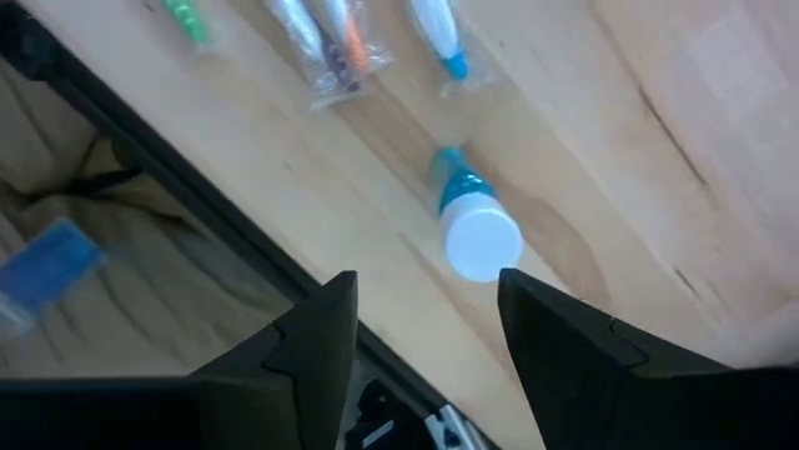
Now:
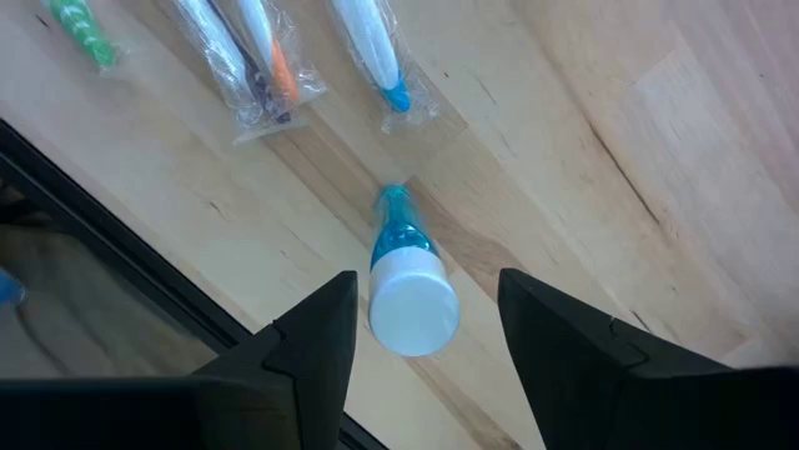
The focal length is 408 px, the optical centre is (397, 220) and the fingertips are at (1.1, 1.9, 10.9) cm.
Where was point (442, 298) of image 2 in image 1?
[507, 228]
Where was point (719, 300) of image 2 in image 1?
[766, 261]
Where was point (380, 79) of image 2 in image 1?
[440, 49]
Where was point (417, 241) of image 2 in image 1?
[480, 188]
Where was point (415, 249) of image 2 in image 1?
[478, 194]
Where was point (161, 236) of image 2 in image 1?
[242, 193]
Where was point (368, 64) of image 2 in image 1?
[430, 35]
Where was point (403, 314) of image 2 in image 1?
[474, 242]
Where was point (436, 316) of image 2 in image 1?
[503, 242]
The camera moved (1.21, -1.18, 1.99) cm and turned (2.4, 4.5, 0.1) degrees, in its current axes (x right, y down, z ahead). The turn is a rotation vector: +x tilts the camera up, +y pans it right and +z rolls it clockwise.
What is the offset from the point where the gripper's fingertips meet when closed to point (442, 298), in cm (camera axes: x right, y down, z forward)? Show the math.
Match in image 1: (507, 228)
Lens distortion: small
With the camera's turn undone = (507, 228) rotated by (-2.4, -4.5, -0.1) degrees = (473, 245)
Parallax in y = 245 − 298 = -53 px
Pixels from centre = 245 − 220 = 25 px
Depth = (focal length × move down − pixels from centre × move ahead) ÷ parallax = (408 × (-1.18) − 25 × 1.99) ÷ (-53) = (-481.44 − 49.75) ÷ (-53) = -531.19 ÷ (-53) = 10.0 cm
Right of the camera = (x − centre x) × depth ÷ focal length = (442 − 397) × 10.0 ÷ 408 = 1.1 cm
Down from the camera = (y − centre y) × depth ÷ focal length = (298 − 220) × 10.0 ÷ 408 = 1.9 cm
Offset = (right, down, depth) − fingertips = (1.1, 1.9, 10.0) − (1.1, 1.9, 10.9) = (0.0, 0.0, -0.9) cm
Between the fingers? yes
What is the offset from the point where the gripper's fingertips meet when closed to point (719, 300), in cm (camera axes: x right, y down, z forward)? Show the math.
Match in image 1: (766, 261)
Lens distortion: small
With the camera's turn undone = (766, 261) rotated by (-2.4, -4.5, -0.1) degrees = (713, 275)
Parallax in y = 275 − 300 = -25 px
Pixels from centre = 275 − 220 = 55 px
Depth = (focal length × move down − pixels from centre × move ahead) ÷ parallax = (408 × (-1.18) − 55 × 1.99) ÷ (-25) = (-481.44 − 109.45) ÷ (-25) = -590.89 ÷ (-25) = 23.6 cm
Right of the camera ≈ 18.9 cm
Down from the camera ≈ 4.7 cm
Offset = (right, down, depth) − fingertips = (18.9, 4.7, 23.6) − (1.1, 1.9, 10.9) = (17.8, 2.8, 12.7) cm
Between the fingers? no
